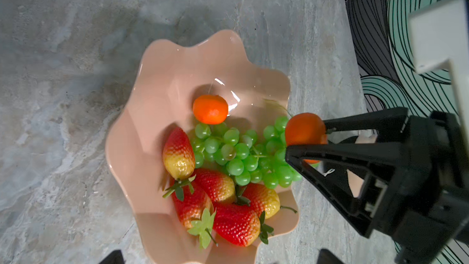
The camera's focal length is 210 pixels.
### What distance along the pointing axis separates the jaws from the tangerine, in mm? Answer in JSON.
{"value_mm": 106}

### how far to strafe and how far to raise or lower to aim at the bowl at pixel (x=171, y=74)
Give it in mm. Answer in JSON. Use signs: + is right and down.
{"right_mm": -54, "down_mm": -40}

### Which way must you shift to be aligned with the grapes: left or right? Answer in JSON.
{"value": "right"}

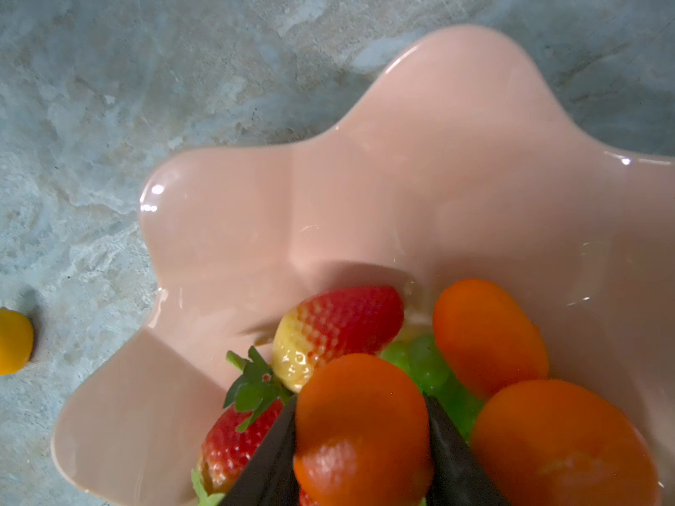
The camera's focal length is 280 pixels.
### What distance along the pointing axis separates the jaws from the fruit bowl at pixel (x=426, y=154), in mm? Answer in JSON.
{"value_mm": 41}

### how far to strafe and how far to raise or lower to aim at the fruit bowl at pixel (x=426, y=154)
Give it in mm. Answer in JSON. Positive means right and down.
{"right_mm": 24, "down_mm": -71}

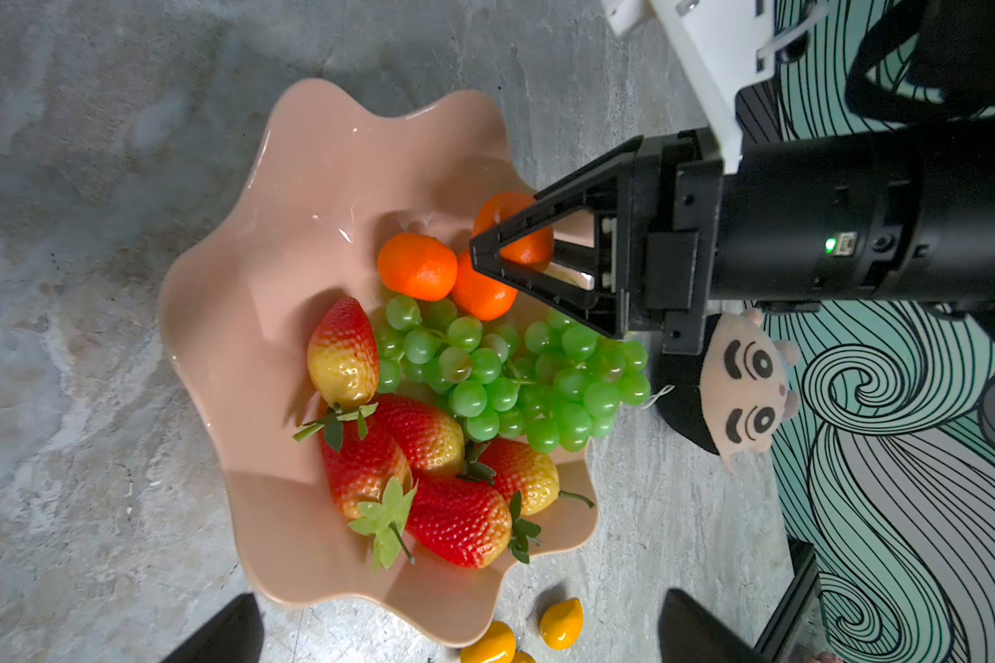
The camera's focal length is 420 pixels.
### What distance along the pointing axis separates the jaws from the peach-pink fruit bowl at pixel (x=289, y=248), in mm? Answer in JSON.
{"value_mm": 135}

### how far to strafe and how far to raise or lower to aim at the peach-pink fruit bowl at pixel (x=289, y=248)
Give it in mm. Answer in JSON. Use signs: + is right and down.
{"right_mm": -80, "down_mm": -48}

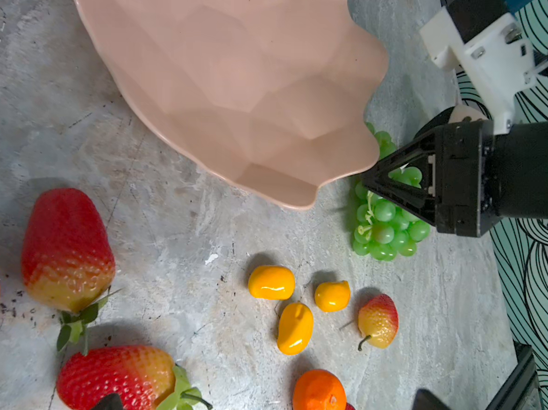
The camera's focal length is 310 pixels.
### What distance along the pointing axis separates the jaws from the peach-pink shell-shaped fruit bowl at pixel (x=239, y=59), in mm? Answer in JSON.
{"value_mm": 229}

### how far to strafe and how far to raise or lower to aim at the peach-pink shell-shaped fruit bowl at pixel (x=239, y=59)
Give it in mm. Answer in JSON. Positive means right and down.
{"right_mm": -24, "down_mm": -85}

